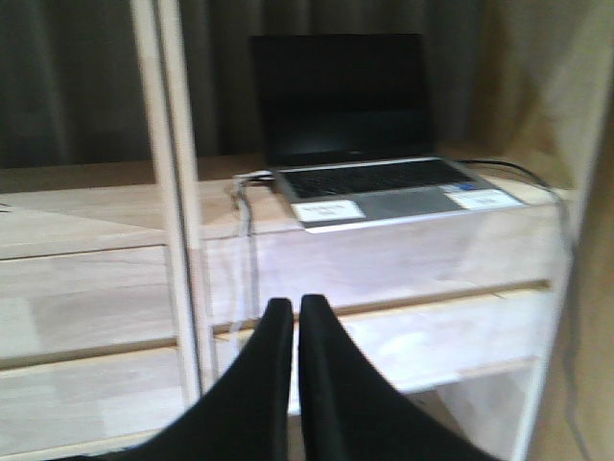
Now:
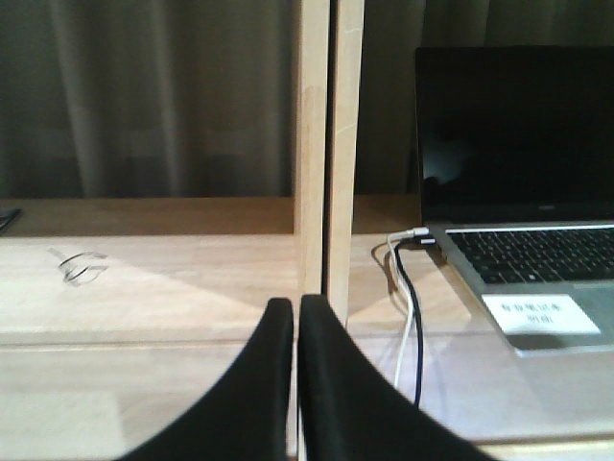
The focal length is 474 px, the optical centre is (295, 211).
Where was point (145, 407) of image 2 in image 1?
[51, 308]
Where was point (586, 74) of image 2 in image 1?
[378, 54]
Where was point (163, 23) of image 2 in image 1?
[45, 18]
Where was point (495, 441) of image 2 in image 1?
hidden
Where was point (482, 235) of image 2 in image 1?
[306, 172]
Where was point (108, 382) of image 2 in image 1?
[19, 289]
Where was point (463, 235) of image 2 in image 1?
[291, 173]
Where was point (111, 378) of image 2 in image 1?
[21, 286]
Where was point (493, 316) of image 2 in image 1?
[297, 214]
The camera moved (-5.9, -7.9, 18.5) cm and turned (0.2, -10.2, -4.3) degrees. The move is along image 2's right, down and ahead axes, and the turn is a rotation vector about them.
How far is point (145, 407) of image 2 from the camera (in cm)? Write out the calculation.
Same point in image 1: (51, 308)
Lens distortion: small
Corrected for the turn = (51, 308) rotated by (-0.2, 10.2, 4.3) degrees = (144, 289)
Disparity in y = 289 − 407 = -118 px
Pixels from centre = 289 − 211 = 78 px
Depth = (focal length × move down − pixels from centre × move ahead) ÷ disparity = (474 × (-7.9) − 78 × 18.5) ÷ (-118) = (-3744.6 − 1443) ÷ (-118) = -5187.6 ÷ (-118) = 44.0 cm
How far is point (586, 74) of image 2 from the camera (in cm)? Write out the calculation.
Same point in image 1: (378, 54)
Lens distortion: small
Corrected for the turn = (378, 54) rotated by (-0.2, 10.2, 4.3) degrees = (481, 58)
Disparity in x = 481 − 586 = -105 px
Pixels from centre = 481 − 295 = 186 px
Depth = (focal length × move right − pixels from centre × move ahead) ÷ disparity = (474 × (-5.9) − 186 × 18.5) ÷ (-105) = (-2796.6 − 3441) ÷ (-105) = -6237.6 ÷ (-105) = 59.4 cm
